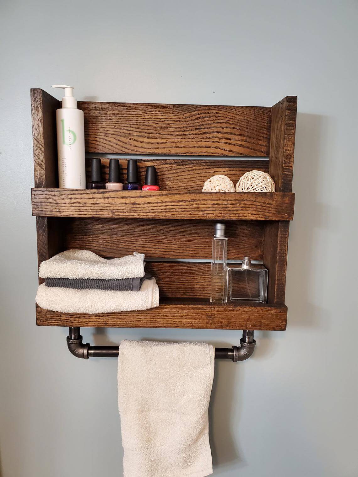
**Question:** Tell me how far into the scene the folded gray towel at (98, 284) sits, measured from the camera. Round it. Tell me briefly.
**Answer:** About 70 cm.

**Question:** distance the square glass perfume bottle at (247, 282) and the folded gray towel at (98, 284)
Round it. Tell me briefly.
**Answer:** Around 27 cm, point to point.

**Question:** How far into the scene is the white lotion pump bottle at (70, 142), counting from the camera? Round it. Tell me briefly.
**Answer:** Depth: 72 cm.

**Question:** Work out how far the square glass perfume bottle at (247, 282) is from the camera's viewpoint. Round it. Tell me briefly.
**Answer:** 77 cm from the camera.

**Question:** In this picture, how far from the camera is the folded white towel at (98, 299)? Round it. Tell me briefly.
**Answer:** Its depth is about 70 cm.

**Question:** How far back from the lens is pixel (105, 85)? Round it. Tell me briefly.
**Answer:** Maybe 78 cm.

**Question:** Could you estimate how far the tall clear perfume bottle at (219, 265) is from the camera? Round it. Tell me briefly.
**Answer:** It's about 78 cm away.

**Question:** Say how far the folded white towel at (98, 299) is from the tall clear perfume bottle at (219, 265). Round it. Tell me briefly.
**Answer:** About 23 cm, straight-line.

